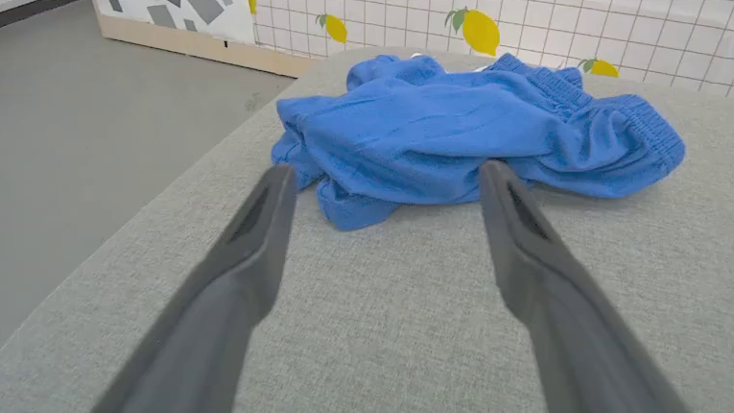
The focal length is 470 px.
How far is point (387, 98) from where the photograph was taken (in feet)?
0.929

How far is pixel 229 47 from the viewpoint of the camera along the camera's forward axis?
123.7cm

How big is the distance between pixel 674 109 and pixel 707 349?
25.4 centimetres

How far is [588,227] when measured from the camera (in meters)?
0.284

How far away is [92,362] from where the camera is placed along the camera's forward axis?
23.8 centimetres

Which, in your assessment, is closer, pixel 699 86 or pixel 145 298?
pixel 145 298

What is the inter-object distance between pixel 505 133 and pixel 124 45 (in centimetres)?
146.0

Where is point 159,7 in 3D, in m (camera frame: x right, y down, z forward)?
(-0.574, -0.548, 1.240)

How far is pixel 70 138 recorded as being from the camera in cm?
102.1

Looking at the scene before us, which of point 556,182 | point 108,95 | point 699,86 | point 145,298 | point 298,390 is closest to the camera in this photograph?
point 298,390

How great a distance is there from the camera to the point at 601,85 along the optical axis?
443 mm

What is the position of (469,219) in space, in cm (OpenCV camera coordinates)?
(6.2, 0.7, 29.3)

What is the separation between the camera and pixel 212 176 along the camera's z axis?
341mm

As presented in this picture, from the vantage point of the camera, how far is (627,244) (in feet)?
0.897

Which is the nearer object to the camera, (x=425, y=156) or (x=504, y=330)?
(x=504, y=330)

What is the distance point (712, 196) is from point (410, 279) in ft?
0.685

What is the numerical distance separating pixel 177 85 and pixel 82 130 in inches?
10.08

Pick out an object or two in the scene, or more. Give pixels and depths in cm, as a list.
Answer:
- garment (465, 133): 27.2 cm
